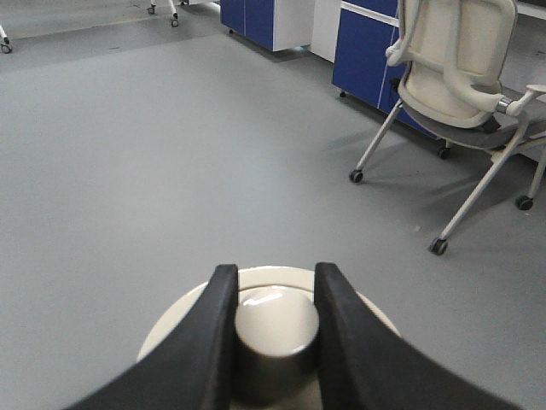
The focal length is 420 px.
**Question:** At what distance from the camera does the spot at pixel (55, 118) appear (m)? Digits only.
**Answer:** 2.238

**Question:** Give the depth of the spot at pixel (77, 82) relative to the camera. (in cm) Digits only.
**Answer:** 263.0

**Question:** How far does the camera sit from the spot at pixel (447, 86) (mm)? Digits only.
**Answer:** 1278

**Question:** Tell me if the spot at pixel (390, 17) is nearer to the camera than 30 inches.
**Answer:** no

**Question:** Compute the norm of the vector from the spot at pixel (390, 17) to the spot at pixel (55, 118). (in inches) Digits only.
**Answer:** 69.4

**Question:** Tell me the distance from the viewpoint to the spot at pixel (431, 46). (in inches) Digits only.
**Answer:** 51.5

